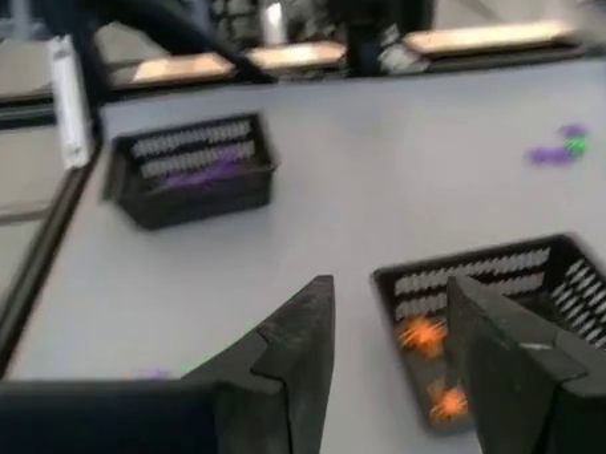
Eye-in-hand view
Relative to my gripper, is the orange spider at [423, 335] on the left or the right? Right.
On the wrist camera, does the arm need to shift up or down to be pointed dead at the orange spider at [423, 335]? Down.
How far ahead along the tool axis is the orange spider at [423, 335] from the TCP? Roughly 0.17 m.
